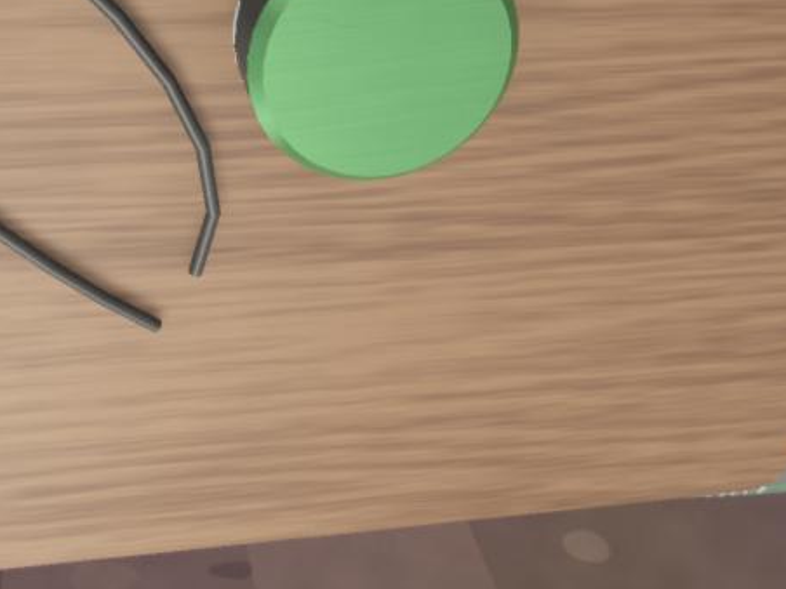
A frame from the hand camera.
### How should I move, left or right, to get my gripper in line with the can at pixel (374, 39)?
right

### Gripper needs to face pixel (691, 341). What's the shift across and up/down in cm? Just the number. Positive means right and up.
16.7, -20.1

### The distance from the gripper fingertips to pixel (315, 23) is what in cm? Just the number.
24.8

